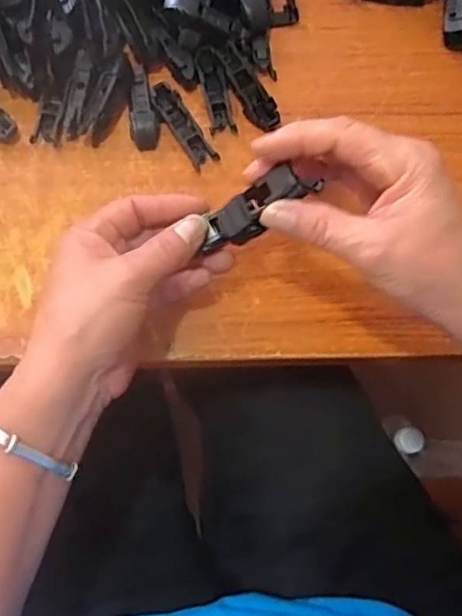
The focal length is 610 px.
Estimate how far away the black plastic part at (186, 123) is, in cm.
44.4
